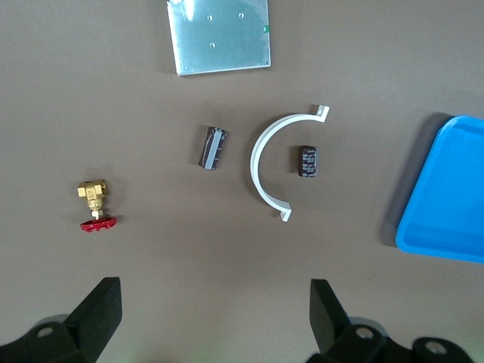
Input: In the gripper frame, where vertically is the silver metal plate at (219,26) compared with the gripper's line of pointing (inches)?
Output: 9.2 in up.
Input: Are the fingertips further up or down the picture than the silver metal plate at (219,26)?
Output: Down.
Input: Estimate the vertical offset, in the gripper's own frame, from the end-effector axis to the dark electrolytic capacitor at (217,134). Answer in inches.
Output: 3.7 in up.
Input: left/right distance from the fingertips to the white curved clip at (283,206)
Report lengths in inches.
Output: 3.6 in to the right.
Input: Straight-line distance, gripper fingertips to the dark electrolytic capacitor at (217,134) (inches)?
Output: 13.2 in.
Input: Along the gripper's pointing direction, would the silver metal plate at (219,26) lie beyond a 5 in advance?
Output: Yes.
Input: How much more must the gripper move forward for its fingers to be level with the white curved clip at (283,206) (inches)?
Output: 14.8 in.
